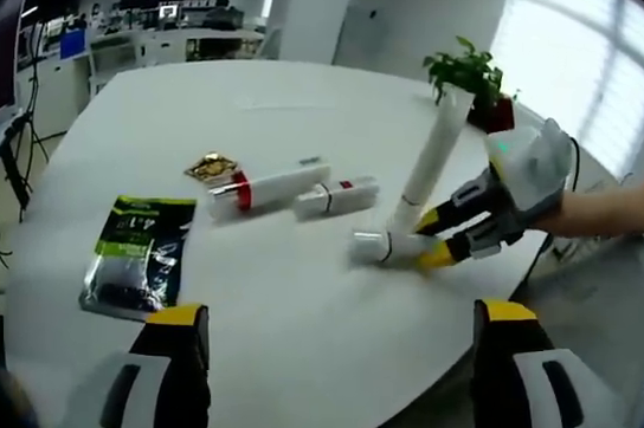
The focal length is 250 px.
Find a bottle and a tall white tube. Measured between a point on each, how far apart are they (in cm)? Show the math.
Bottle: pixel (330, 199), depth ≈ 30.7 cm
Tall white tube: pixel (455, 107), depth ≈ 24.5 cm
Difference in the image plane ≈ 17.1 cm
Depth difference = 30.7 − 24.5 = 6.2 cm
Total distance = √(difference in the image plane² + depth difference²) = √(17.1² + 6.2²) = 18.2 cm
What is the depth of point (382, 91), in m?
0.955
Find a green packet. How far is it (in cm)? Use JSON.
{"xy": [134, 272], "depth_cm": 17.3}
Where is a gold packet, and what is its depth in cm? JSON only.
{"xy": [214, 167], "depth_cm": 33.2}
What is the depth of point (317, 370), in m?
0.166
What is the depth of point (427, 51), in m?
2.453
